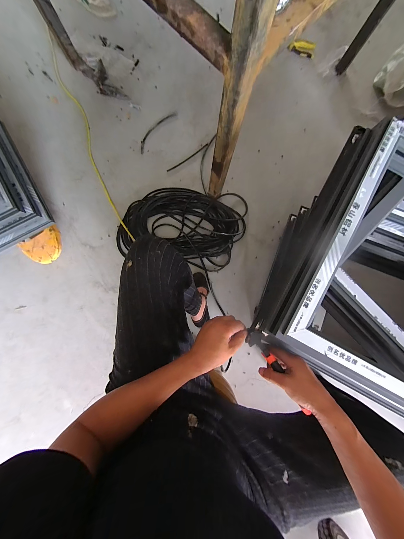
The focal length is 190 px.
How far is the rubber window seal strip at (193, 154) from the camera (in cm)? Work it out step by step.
Edge pixels: (167, 172), (215, 138)
Physical size across the line of sight: about 28.9 cm
Apparent size = sqrt((215 - 167)^2 + (172 - 138)^2) = 59 px
Depth = focal length * physical size / apparent size = 190 * 28.9 / 59 = 93.1 cm
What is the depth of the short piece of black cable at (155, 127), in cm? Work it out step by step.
Edge pixels: (176, 112), (140, 152)
Physical size across the line of sight: about 26.2 cm
Apparent size = sqrt((176 - 140)^2 + (152 - 112)^2) = 54 px
Depth = focal length * physical size / apparent size = 190 * 26.2 / 54 = 92.2 cm
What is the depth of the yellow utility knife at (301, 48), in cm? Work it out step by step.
Edge pixels: (289, 45), (314, 52)
Physical size across the line of sight: about 13.3 cm
Apparent size = sqrt((314 - 289)^2 + (52 - 45)^2) = 26 px
Depth = focal length * physical size / apparent size = 190 * 13.3 / 26 = 97.2 cm
